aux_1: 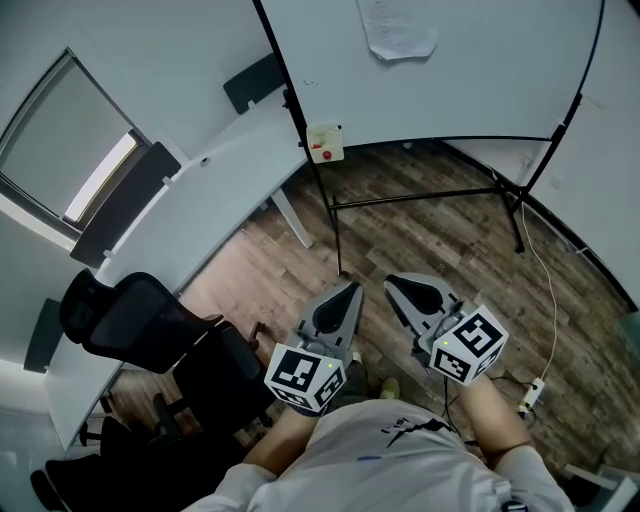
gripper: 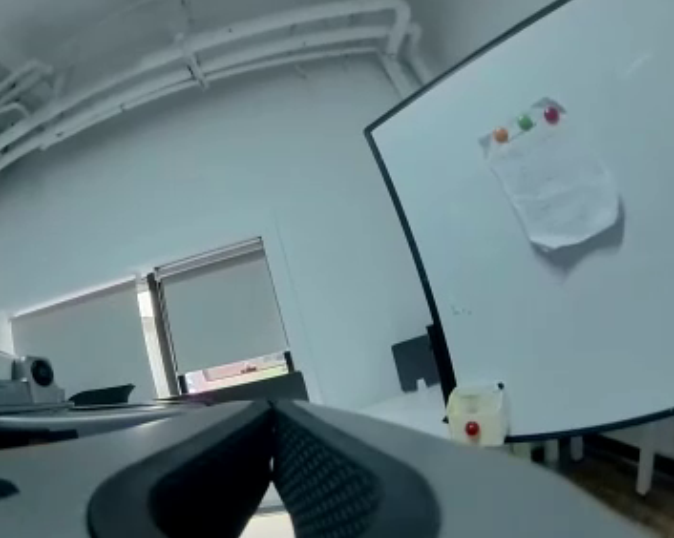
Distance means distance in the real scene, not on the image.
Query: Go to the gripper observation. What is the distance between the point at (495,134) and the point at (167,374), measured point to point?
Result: 1.90 m
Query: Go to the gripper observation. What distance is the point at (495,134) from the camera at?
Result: 0.61 m
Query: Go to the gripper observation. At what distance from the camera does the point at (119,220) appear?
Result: 1.50 m
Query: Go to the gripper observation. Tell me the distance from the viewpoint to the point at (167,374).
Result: 1.49 m
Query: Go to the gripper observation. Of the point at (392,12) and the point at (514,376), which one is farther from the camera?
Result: the point at (392,12)
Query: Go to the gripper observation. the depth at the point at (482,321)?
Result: 0.67 m
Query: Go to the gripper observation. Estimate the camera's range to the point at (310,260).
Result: 1.53 m
